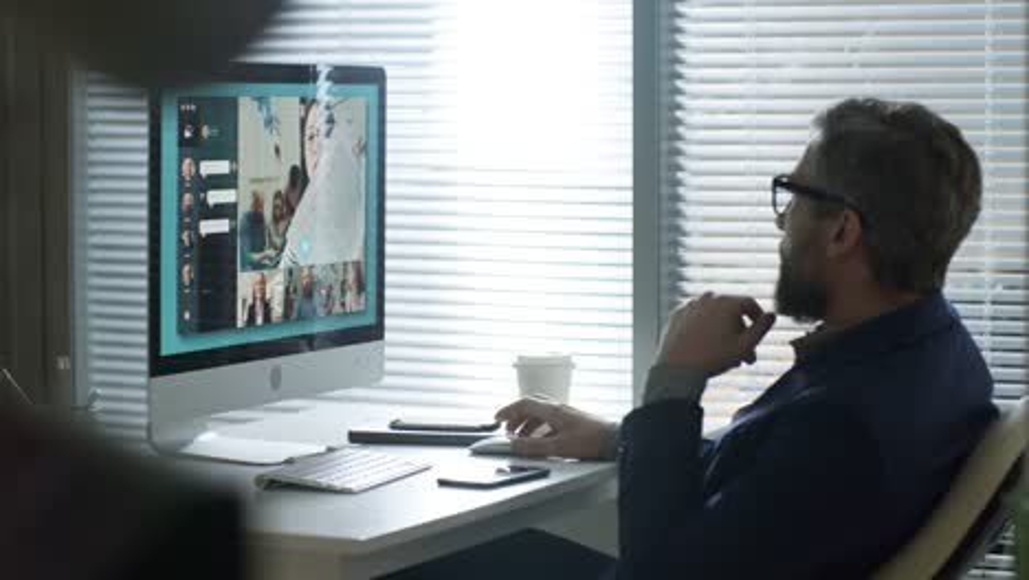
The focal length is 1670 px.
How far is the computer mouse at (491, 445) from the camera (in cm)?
241.0
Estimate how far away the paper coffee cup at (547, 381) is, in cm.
273.2
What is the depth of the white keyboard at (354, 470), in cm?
220.0
